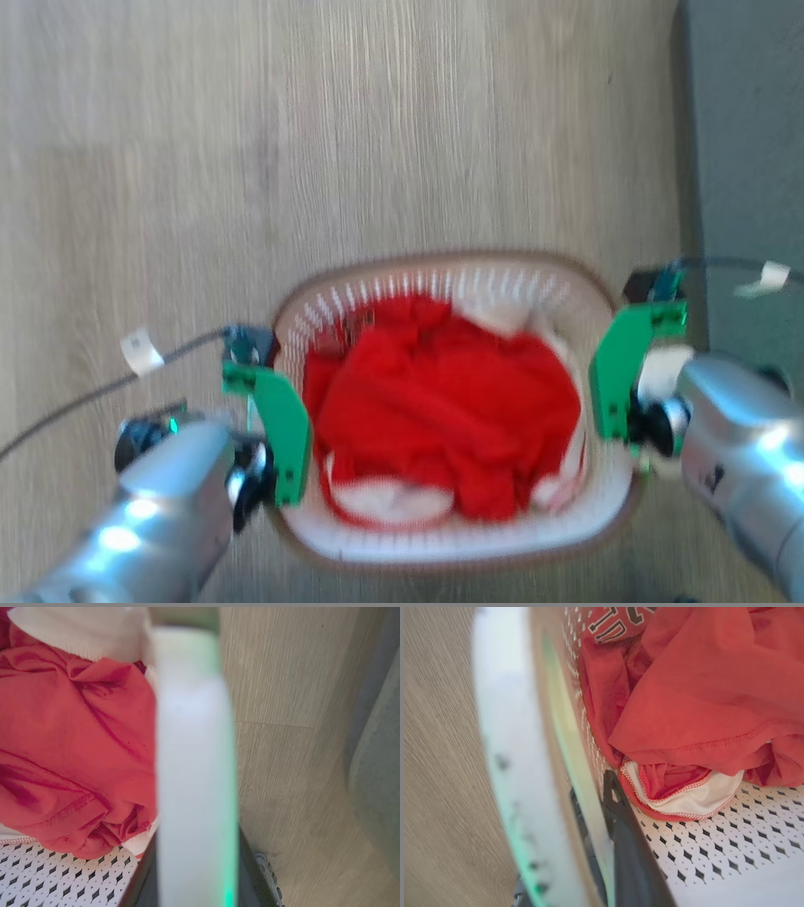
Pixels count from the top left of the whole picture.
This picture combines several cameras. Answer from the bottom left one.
<question>How far into the scene is point x=12, y=784, counting from the camera, in cm?</question>
<answer>It's about 16.9 centimetres away.</answer>
<question>i need the depth for point x=379, y=693
I need it in cm.</question>
<answer>Approximately 15.6 centimetres.</answer>
<question>please estimate depth for point x=341, y=698
I need it in cm.</question>
<answer>Depth: 27.4 centimetres.</answer>
